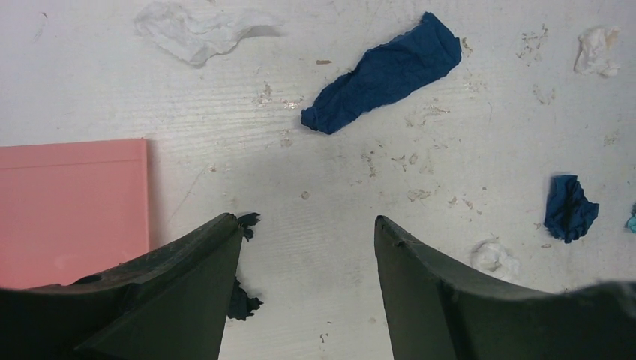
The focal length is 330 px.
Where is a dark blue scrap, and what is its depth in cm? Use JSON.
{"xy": [407, 63], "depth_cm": 26.2}
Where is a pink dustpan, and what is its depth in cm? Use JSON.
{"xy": [73, 185], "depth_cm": 24.4}
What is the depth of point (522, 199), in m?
0.306
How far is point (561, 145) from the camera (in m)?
0.306
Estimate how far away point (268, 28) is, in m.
0.253
